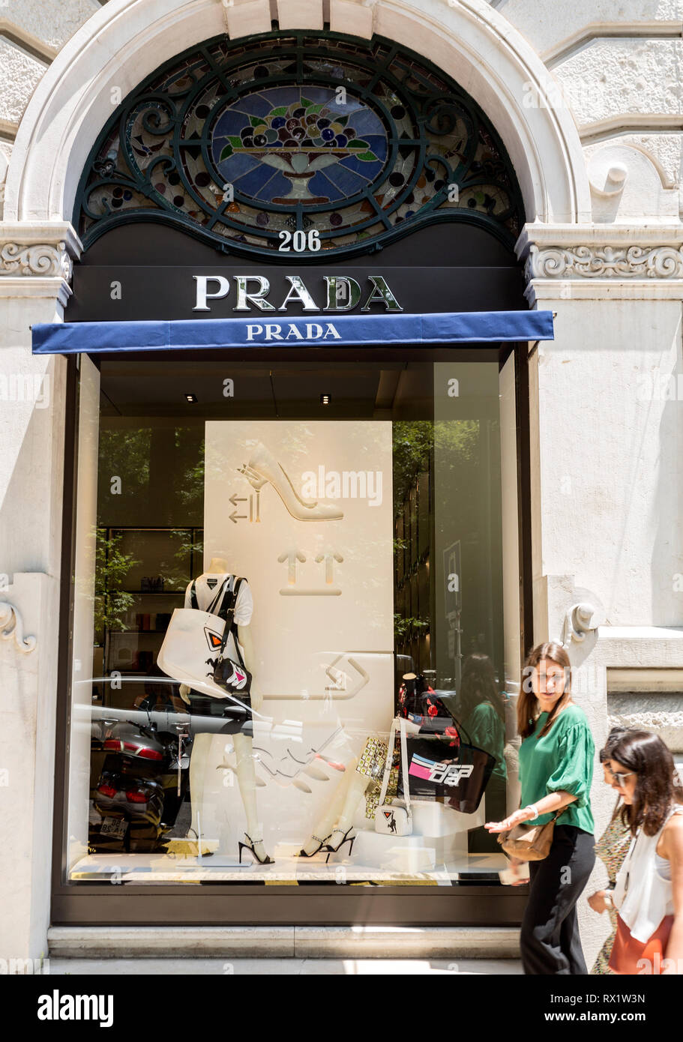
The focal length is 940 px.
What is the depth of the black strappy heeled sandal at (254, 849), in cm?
661.3
